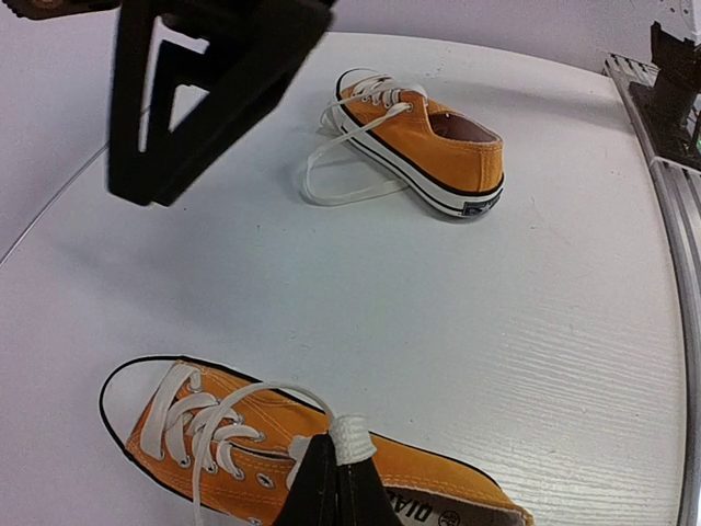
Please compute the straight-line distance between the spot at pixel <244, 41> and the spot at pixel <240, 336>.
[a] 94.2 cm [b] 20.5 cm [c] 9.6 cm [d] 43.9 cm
b
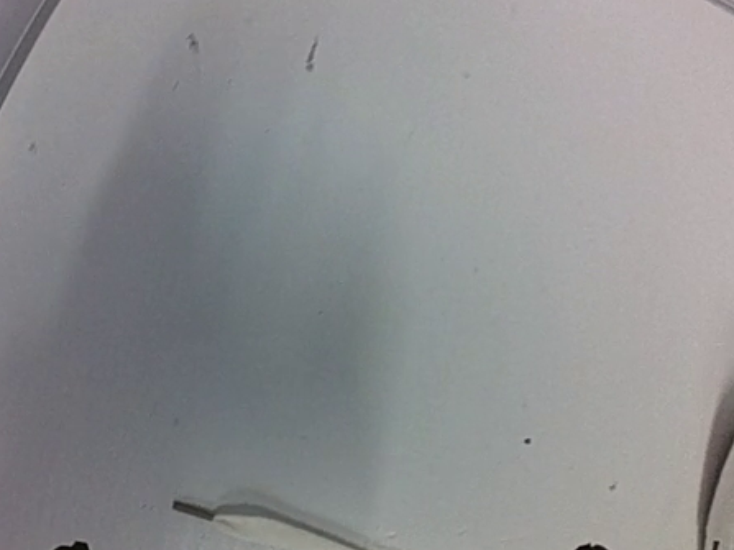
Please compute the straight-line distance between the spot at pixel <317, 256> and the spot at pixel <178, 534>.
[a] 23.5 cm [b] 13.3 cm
b
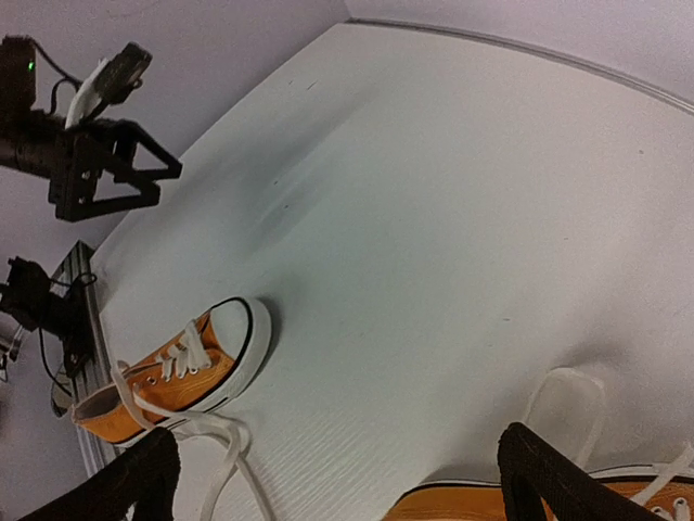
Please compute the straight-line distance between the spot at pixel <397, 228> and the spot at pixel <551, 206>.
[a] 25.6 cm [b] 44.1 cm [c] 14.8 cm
c
